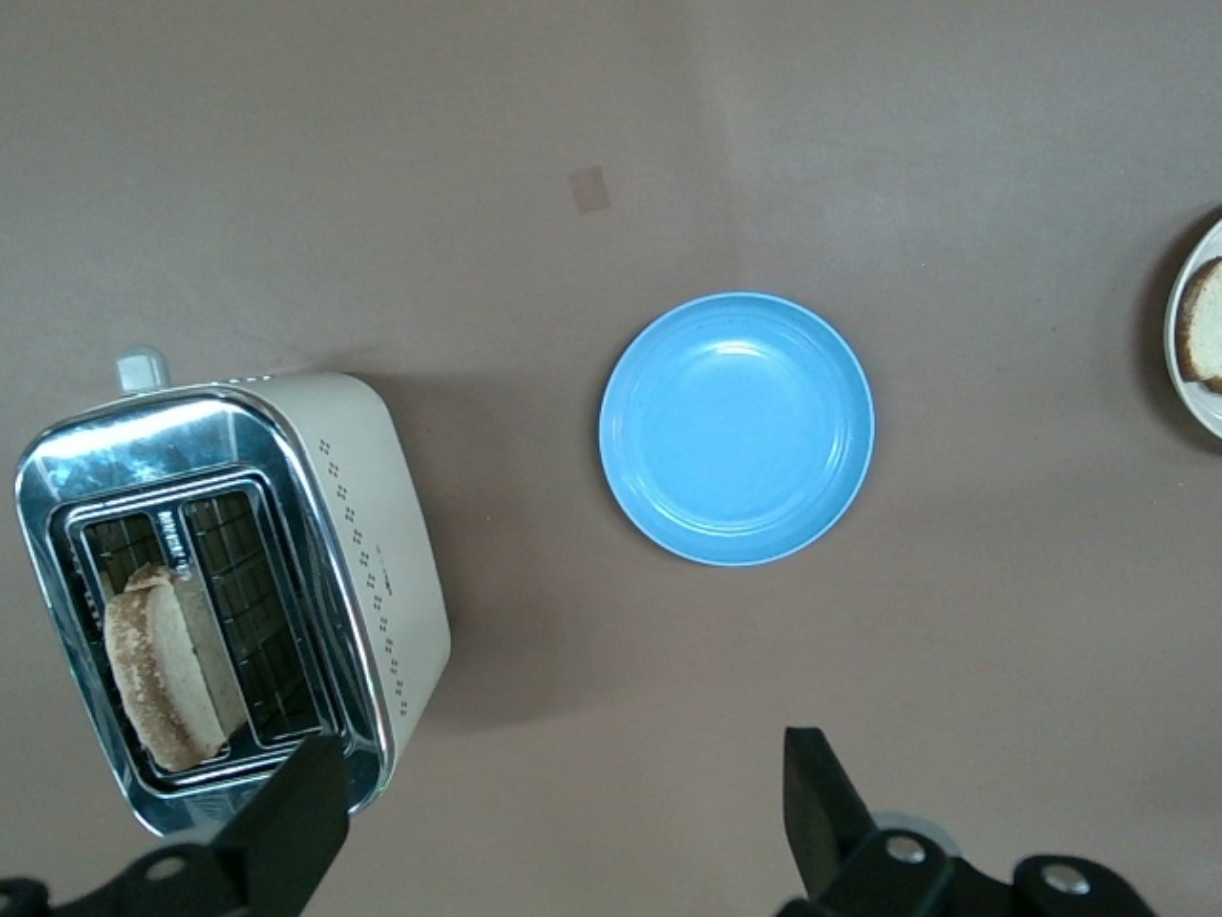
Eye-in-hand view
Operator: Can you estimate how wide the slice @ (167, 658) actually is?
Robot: That'd be about 5.7 cm.
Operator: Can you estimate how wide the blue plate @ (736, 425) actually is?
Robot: That'd be about 19.9 cm.
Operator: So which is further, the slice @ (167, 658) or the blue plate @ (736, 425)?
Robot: Probably the blue plate.
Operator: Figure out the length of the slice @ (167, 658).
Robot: Somewhere around 10.0 cm.
